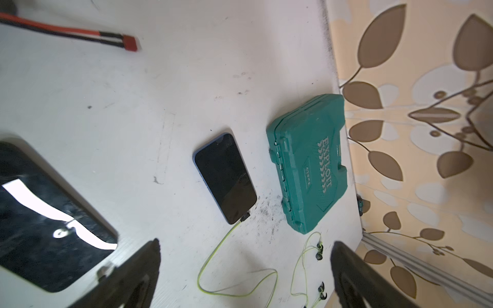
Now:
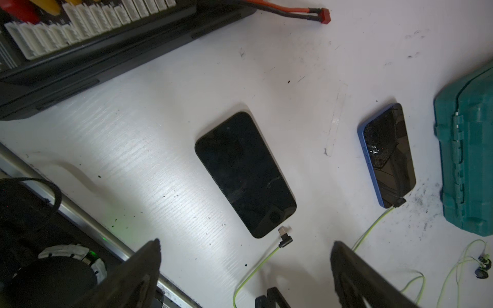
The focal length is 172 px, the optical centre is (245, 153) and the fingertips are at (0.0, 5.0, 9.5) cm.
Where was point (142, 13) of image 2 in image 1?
out of view
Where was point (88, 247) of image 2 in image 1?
out of view
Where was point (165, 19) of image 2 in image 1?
out of view
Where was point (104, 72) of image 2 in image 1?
out of view
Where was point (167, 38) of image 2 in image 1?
out of view
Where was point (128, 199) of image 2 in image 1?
out of view
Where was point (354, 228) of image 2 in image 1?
[202, 248]
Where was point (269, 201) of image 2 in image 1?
[70, 244]
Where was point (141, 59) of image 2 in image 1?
out of view
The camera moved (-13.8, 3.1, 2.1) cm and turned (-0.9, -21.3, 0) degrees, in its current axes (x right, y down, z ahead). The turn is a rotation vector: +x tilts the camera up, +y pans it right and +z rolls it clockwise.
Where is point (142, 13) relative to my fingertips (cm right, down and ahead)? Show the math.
Same point in image 1: out of view, so can't triangulate
Depth by eye ≈ 12.6 cm
Right of the camera ≈ -7.6 cm
Down from the camera ≈ -9.6 cm
From the fingertips = (right, down, depth) − fingertips = (-7.6, -9.6, 12.6) − (0.0, 5.0, 9.5) = (-7.6, -14.6, 3.1) cm
If I closed now, would that point be between the fingertips? no
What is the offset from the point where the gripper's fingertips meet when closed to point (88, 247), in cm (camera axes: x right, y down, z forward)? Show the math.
Same point in image 1: out of view, so can't triangulate
Depth by eye ≈ 17.1 cm
Right of the camera ≈ -15.7 cm
Down from the camera ≈ 8.8 cm
From the fingertips = (right, down, depth) − fingertips = (-15.7, 8.8, 17.1) − (0.0, 5.0, 9.5) = (-15.7, 3.8, 7.6) cm
If I closed now, would that point be between the fingertips? no
